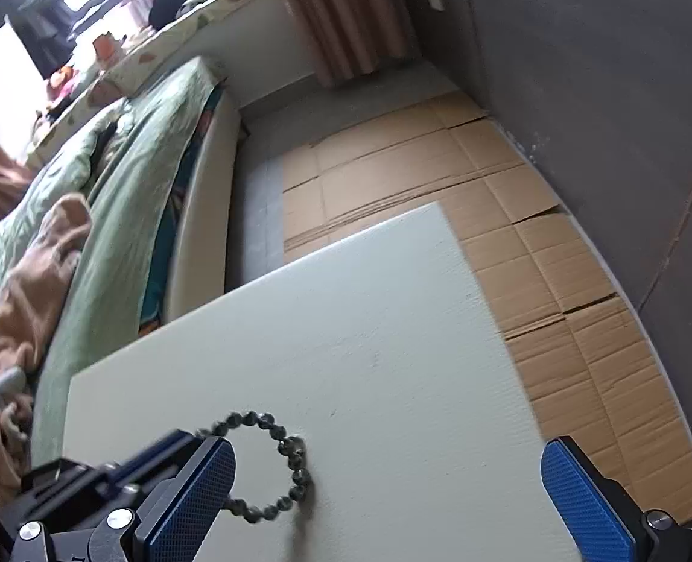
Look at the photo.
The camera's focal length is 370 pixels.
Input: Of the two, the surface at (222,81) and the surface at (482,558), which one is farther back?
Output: The surface at (222,81)
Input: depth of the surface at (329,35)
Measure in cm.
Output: Approx. 124.1 centimetres
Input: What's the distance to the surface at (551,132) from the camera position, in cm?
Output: Approx. 67.4 centimetres
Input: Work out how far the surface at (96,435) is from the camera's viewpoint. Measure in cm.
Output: Approx. 28.3 centimetres
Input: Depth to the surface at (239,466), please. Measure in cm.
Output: Approx. 21.0 centimetres
